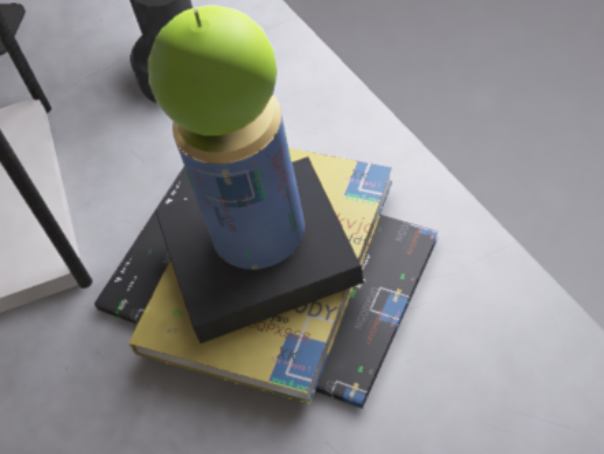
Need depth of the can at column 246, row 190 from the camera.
20.4 inches

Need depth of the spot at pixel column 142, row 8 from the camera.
27.4 inches

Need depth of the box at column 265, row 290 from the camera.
22.8 inches

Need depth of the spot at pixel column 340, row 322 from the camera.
23.9 inches

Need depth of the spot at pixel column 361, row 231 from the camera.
24.7 inches

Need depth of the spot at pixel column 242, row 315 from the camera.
22.8 inches

